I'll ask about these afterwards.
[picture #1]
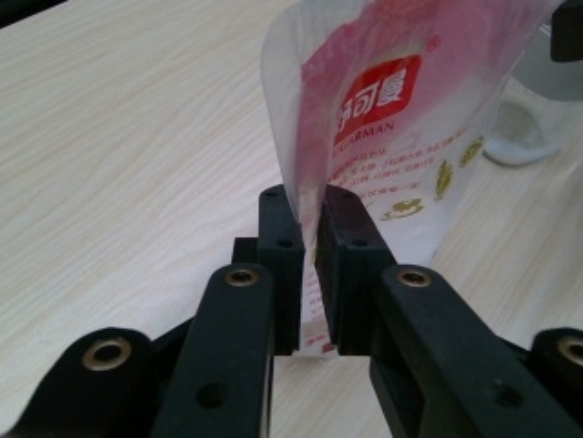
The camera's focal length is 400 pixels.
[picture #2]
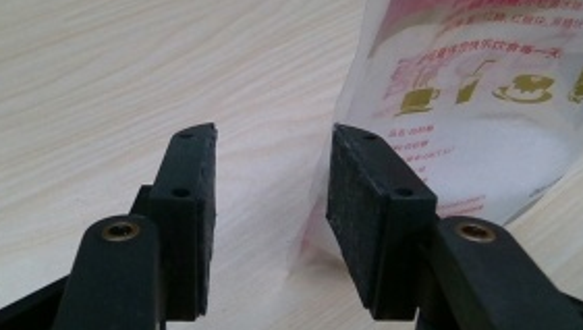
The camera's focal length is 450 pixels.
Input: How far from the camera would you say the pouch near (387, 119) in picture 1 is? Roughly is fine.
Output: 110 mm
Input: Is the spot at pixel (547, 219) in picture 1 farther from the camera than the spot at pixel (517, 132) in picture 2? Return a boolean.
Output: true
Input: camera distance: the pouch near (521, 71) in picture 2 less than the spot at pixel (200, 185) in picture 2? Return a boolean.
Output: false
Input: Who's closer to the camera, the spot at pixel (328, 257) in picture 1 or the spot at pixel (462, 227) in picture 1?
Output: the spot at pixel (328, 257) in picture 1
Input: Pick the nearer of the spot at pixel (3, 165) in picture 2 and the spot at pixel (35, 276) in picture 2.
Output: the spot at pixel (35, 276) in picture 2
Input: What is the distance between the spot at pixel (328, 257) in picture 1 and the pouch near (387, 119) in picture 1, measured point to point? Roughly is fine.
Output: 44 mm
